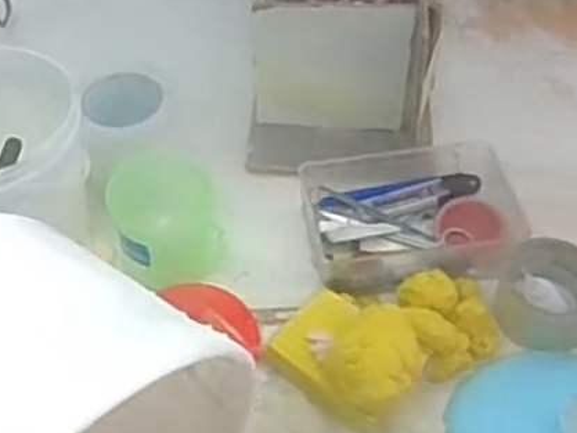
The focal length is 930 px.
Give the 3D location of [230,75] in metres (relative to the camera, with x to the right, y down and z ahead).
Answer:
(-0.068, -0.165, 1.073)

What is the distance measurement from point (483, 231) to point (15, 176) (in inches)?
17.52

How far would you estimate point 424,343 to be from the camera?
0.813 metres

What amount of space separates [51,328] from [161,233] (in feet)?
1.838

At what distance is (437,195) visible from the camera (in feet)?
3.128

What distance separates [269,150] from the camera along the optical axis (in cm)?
101.7

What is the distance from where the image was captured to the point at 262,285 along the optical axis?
91.2cm

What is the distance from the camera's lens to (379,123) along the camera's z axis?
1022mm

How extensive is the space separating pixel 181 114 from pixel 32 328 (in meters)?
0.750

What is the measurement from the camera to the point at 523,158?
1.037m

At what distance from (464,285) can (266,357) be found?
0.195 meters

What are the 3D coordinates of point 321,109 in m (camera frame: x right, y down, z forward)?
(0.035, -0.117, 1.015)

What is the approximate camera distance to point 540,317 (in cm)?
86.1

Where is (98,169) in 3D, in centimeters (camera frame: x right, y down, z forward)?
(-19.4, -4.8, 94.1)

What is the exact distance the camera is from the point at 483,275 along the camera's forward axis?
897 millimetres

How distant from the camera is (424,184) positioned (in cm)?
96.0
